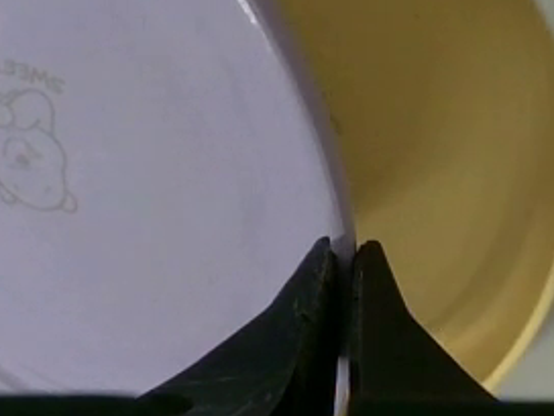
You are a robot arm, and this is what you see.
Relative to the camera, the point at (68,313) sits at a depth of 21.2 cm.
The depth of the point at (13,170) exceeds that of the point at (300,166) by 5.1 cm.
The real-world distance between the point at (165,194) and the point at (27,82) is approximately 4.1 cm.
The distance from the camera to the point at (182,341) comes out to 19.6 cm.
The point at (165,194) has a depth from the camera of 17.9 cm.
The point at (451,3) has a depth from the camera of 19.4 cm.
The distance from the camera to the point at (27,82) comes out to 18.5 cm.
